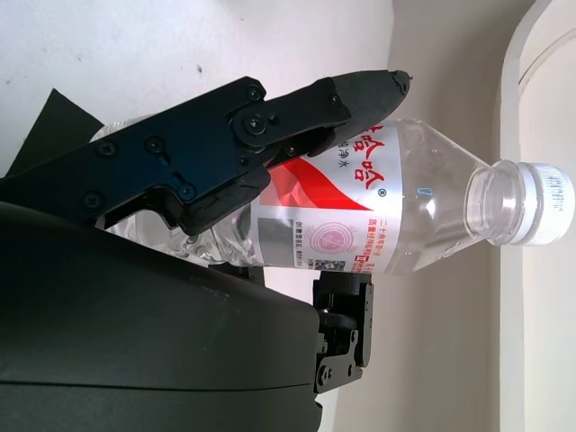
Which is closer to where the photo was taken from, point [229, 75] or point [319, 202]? point [319, 202]
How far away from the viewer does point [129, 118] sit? 175mm
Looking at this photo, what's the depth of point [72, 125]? 150mm
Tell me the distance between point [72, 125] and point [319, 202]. 117mm
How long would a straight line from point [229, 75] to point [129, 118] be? 93mm
